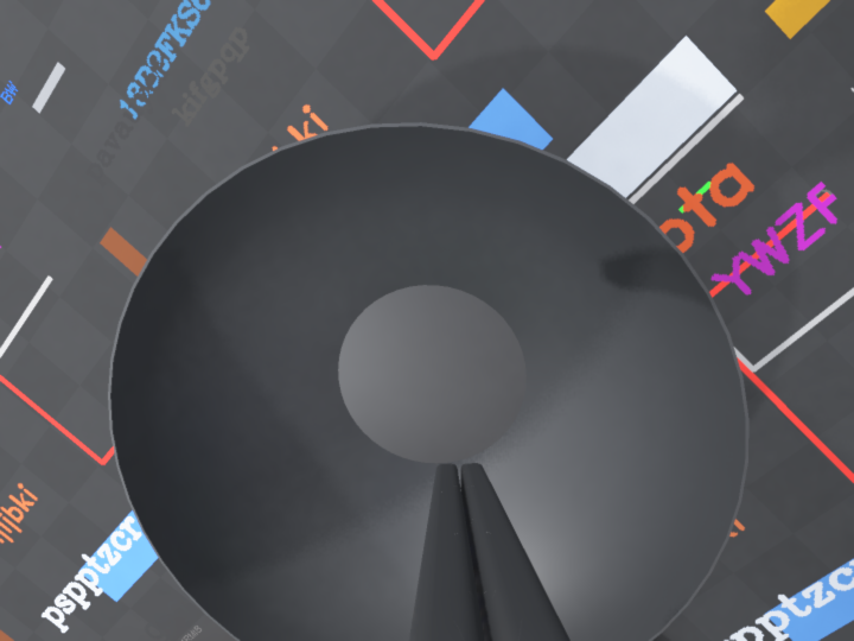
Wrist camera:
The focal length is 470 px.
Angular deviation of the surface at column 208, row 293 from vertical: 27°
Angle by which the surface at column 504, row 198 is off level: 54°
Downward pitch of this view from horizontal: 75°
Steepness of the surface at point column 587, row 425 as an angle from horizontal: 40°
